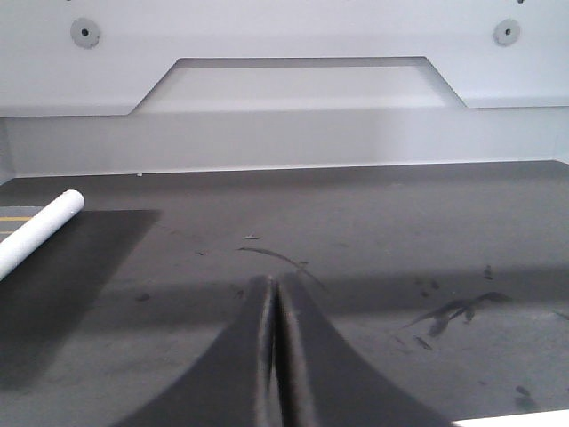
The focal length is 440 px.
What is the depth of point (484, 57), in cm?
95.4
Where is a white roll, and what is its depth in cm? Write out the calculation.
Pixel: (41, 230)
Opposite edges: (27, 221), (45, 241)
Span in the image = √((45 - 27)² + (241 - 221)²) = 27 px
Real span ≈ 3.5 cm
Distance from the camera = focal length × real span / span in the image = 440 × 3.5 / 27 = 57.0 cm
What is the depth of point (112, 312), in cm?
45.3
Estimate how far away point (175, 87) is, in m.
0.920
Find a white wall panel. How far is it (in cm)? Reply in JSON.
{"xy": [284, 88], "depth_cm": 94.3}
